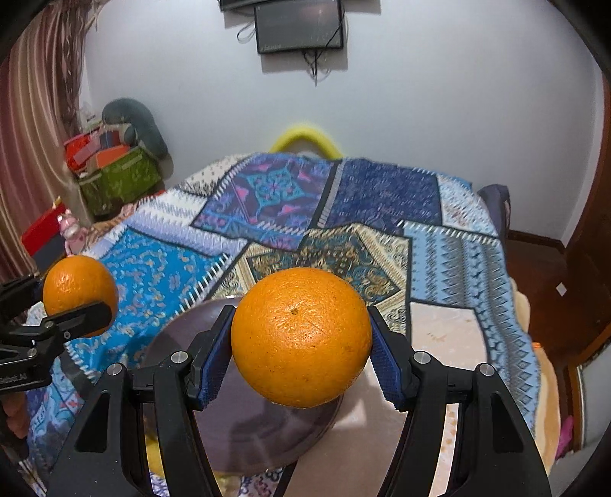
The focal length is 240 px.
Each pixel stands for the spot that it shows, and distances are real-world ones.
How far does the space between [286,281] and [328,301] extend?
0.02 meters

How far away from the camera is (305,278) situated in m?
0.11

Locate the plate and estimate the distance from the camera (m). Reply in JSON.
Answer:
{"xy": [267, 427], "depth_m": 0.146}

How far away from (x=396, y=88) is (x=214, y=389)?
121.7 centimetres

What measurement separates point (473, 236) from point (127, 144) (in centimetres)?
165.1

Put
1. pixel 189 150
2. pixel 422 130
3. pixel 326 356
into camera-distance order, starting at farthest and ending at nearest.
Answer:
pixel 189 150, pixel 422 130, pixel 326 356

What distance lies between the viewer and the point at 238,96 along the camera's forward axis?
3.288 feet

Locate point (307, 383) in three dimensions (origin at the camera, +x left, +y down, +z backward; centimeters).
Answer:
(-0.4, 5.0, -8.2)

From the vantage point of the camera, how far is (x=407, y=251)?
0.30 m

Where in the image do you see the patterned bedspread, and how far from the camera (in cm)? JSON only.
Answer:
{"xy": [382, 199], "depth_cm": 36.5}

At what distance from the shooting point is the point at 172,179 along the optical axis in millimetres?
1406

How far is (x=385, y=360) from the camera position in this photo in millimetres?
82

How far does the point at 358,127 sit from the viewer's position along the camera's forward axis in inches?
39.95

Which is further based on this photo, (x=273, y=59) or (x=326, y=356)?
(x=273, y=59)

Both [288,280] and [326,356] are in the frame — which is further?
[288,280]

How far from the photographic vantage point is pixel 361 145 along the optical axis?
42.40 inches

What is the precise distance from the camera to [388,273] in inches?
10.76

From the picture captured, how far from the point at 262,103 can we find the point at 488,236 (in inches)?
44.74

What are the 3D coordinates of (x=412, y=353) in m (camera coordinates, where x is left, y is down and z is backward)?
(-0.044, 0.039, -0.078)
